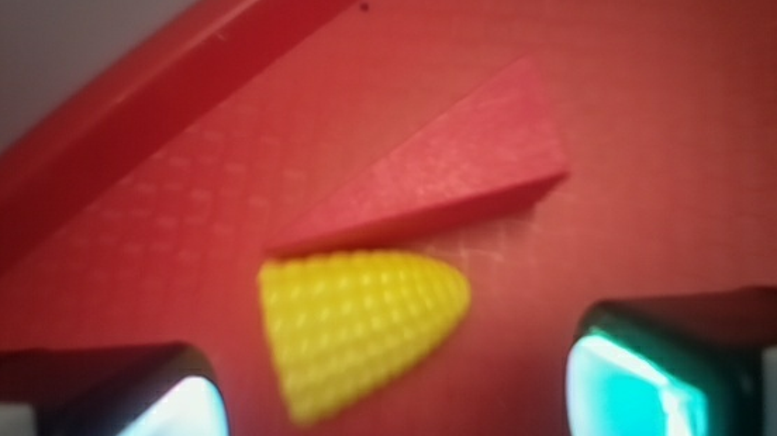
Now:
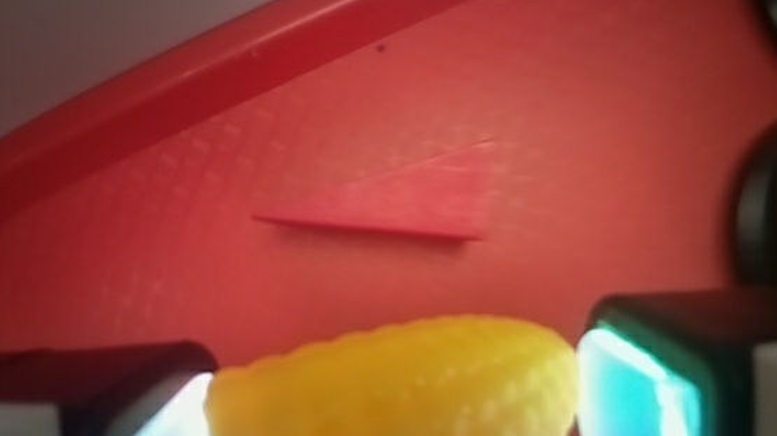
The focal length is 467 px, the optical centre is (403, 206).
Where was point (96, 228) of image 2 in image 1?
[74, 290]
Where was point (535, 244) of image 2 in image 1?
[604, 181]
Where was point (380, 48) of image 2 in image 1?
[364, 7]
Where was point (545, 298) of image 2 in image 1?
[635, 243]
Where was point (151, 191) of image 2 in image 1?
[131, 231]
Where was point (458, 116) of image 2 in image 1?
[472, 58]
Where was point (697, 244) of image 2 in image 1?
out of view
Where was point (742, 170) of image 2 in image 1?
out of view
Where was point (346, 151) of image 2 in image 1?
[353, 127]
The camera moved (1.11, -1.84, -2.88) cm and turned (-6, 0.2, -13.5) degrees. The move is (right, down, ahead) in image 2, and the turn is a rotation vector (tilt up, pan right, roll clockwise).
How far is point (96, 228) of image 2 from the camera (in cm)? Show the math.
In image 1: (74, 290)
Lens distortion: too large to triangulate
Estimated depth ~ 14.9 cm
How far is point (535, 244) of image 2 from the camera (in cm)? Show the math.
In image 1: (604, 181)
Lens distortion: small
Without the rotation = (604, 181) rotated by (6, -0.2, 13.5) degrees = (609, 180)
Parallax in x = 609 - 535 = 74 px
Pixels from centre = 609 - 403 = 206 px
Depth = (focal length * move right - pixels from centre * move ahead) / parallax = (467 * 1.11 - 206 * (-2.88)) / 74 = (518.37 - (-593.28)) / 74 = 1111.65 / 74 = 15.0 cm
